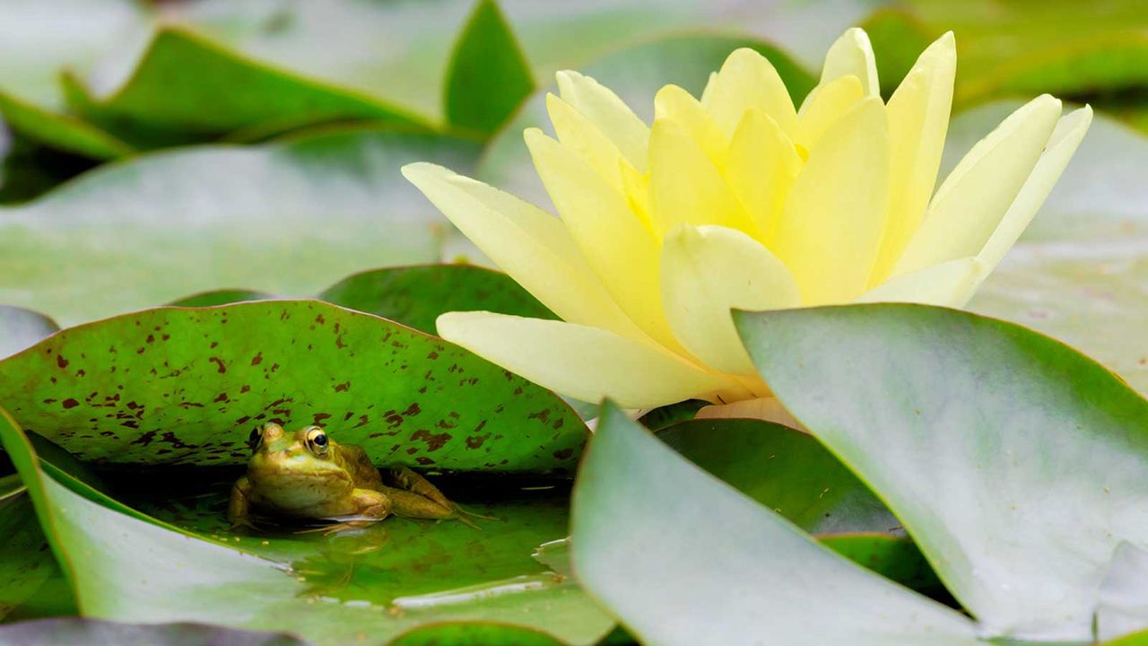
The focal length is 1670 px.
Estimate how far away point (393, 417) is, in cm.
30.5
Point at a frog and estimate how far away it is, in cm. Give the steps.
Position in the image: (328, 484)
Edges: (241, 477), (482, 516)
Size in pixels = √((482 − 241)² + (516 − 477)²) = 244 px
True size ≈ 4.4 cm
Distance from the camera = focal length × true size / size in pixels = 1670 × 4.4 / 244 = 30.1 cm
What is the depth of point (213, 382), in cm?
29.3
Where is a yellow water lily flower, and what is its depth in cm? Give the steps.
Position in the image: (742, 219)
Edges: (438, 322), (1086, 126)
Size in pixels = √((1086 − 438)² + (322 − 126)²) = 677 px
True size ≈ 11.8 cm
Distance from the camera = focal length × true size / size in pixels = 1670 × 11.8 / 677 = 29.1 cm
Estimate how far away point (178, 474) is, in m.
0.31
